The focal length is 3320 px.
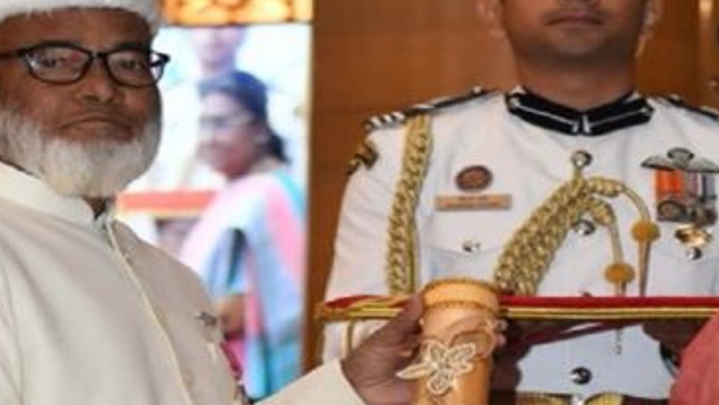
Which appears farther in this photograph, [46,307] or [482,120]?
[482,120]

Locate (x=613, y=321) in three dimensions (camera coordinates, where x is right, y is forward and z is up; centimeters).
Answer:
(44, 577, -21)

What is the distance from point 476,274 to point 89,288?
1536mm

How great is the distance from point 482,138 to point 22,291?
1.84m

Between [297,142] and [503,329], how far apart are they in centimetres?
831

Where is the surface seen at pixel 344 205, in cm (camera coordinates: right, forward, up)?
(-3, 638, -1)

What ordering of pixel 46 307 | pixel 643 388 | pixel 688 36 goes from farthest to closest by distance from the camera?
pixel 688 36, pixel 643 388, pixel 46 307

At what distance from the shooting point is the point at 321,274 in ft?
31.6

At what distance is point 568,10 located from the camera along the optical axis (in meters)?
6.25

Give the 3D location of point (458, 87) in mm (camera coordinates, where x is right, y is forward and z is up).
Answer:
(277, 9269, 321)

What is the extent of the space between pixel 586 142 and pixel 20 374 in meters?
1.92

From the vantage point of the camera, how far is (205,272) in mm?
13581

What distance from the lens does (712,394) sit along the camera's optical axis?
4982 millimetres

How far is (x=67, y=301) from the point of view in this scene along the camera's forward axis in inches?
188

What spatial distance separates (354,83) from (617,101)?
320 cm

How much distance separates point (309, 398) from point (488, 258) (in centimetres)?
105

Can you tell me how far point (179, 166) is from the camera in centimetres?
1383

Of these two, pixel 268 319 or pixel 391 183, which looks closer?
pixel 391 183

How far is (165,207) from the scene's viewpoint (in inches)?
541

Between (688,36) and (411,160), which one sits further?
(688,36)

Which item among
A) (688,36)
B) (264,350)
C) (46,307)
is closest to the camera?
(46,307)

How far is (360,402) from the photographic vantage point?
5.27 metres

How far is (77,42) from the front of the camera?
16.1 feet
